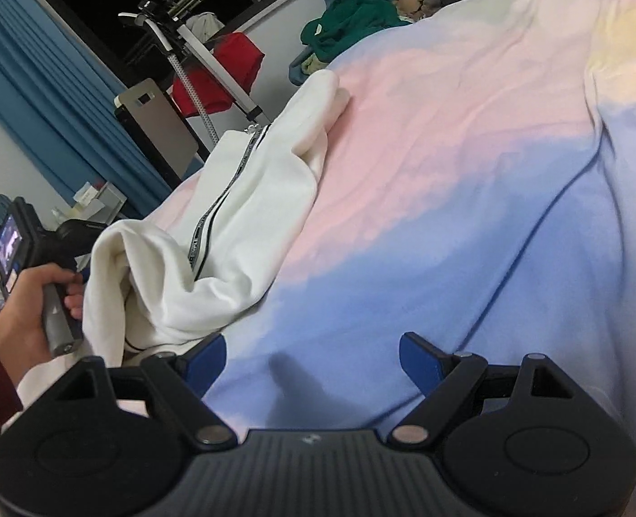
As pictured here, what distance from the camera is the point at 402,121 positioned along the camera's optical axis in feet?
0.991

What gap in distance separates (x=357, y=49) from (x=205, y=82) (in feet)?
2.948

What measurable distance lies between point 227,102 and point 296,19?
586mm

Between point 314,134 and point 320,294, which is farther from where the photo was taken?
point 314,134

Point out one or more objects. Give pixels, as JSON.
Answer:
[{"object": "garment", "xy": [235, 213]}]

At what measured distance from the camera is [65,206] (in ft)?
5.456

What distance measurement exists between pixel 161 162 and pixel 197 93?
1.222 ft

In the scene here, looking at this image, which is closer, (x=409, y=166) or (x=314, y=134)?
(x=409, y=166)

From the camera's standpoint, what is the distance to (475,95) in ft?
0.860

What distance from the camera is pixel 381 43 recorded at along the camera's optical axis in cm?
42.0

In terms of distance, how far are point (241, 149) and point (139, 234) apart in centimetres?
28.0

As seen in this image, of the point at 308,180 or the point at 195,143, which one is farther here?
the point at 195,143

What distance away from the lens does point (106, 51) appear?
140.7 centimetres

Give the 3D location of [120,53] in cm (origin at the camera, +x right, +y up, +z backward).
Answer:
(-119.7, 125.8, -151.0)

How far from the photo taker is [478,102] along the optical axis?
10.00 inches

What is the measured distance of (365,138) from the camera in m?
0.322

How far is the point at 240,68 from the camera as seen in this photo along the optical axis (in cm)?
114.0

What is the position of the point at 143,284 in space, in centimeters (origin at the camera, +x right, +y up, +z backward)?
(-14.7, -2.2, -25.7)
